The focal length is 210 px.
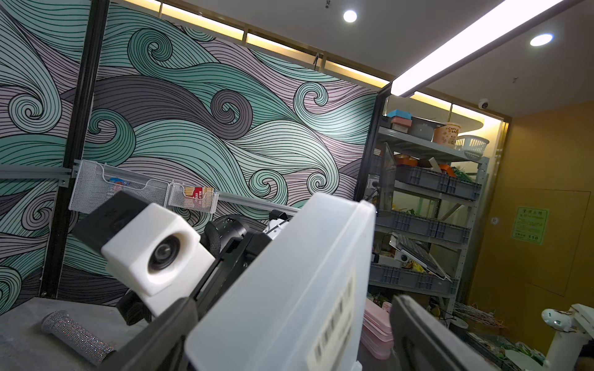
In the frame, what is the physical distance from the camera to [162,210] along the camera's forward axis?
0.359 ft

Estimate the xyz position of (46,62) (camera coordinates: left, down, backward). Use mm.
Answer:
(678, -328, -573)

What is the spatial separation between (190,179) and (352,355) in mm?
786

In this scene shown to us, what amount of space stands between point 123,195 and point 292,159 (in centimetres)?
73.3

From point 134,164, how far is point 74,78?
0.29 meters

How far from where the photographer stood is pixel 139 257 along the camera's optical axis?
9.7cm

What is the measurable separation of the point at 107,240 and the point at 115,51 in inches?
36.03

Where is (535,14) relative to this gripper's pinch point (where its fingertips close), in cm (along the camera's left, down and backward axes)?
(-39.1, -31.5, -24.2)

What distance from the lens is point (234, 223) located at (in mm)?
263

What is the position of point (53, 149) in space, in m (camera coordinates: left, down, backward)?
(0.739, -0.116, -0.642)

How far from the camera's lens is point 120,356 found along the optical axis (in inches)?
2.46

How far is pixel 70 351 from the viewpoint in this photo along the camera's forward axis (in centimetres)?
51.6

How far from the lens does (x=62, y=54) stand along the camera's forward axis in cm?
60.8

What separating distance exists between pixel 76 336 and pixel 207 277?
2.166 feet

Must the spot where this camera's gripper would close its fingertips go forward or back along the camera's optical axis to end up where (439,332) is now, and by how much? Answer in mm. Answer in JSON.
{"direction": "back", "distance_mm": 25}

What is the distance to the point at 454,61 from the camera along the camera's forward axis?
49.1 centimetres

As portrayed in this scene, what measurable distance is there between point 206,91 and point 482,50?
2.570ft

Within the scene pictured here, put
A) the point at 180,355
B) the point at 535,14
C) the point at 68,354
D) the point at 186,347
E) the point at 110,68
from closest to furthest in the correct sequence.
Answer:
the point at 186,347 < the point at 180,355 < the point at 535,14 < the point at 68,354 < the point at 110,68

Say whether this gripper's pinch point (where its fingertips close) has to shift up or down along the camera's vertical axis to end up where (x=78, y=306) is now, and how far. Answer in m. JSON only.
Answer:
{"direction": "down", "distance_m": 0.294}

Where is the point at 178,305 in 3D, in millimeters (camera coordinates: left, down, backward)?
(48, 45, -87)

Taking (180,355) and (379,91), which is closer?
(180,355)

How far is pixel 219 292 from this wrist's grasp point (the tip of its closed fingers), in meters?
0.08

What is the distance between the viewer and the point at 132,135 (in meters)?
0.73

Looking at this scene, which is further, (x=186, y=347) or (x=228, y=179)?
(x=228, y=179)

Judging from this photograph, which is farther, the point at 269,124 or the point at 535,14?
the point at 269,124

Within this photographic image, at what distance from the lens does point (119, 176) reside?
680 mm

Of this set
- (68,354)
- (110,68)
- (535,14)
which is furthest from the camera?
(110,68)
